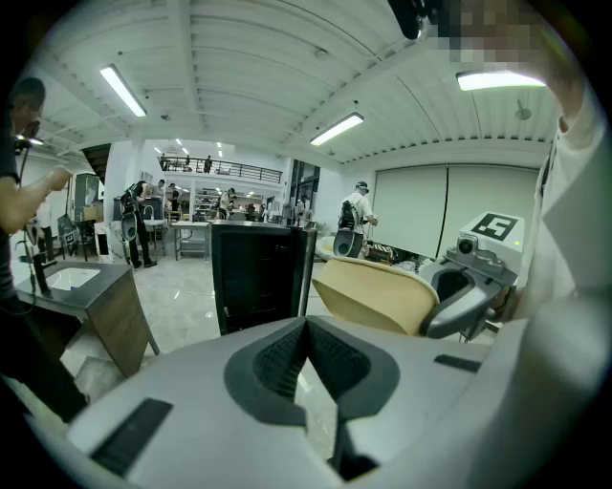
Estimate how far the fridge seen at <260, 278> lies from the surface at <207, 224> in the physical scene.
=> 284 cm
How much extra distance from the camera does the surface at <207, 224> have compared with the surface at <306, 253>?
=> 209 cm
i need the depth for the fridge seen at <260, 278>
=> 75 cm
